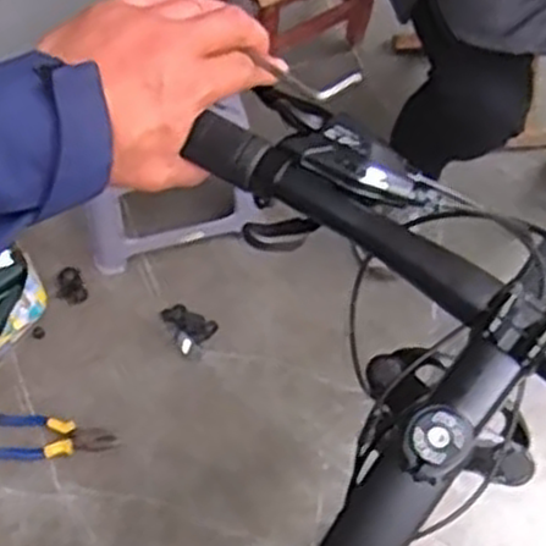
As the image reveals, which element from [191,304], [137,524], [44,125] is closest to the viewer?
[44,125]

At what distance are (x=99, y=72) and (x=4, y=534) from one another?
1010 mm

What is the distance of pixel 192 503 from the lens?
139.8cm

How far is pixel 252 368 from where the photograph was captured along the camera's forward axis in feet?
4.887

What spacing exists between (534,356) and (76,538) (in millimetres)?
1016

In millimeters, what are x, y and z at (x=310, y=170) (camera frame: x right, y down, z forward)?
(22, -60, 550)

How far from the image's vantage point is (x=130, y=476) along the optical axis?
1405 millimetres

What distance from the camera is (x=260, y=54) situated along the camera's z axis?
1.904 ft

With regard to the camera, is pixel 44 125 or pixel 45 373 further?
pixel 45 373

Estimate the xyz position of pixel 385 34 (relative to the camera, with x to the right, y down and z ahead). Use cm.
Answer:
(20.7, -43.7, 174.4)

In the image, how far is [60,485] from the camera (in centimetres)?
138.9

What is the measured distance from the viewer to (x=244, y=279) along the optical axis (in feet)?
4.978

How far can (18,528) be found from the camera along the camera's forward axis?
1.350 m

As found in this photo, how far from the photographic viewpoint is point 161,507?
139.1 cm

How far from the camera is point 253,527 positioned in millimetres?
1383

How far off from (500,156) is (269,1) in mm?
482

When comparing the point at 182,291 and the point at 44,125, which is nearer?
the point at 44,125

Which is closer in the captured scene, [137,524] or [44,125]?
[44,125]

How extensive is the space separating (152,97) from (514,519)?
42.16 inches

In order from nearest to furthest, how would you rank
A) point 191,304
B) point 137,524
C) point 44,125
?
point 44,125
point 137,524
point 191,304

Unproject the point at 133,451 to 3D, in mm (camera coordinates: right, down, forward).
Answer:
(-217, 278, 1428)

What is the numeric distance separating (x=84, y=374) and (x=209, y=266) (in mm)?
267

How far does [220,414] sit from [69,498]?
26.6 centimetres
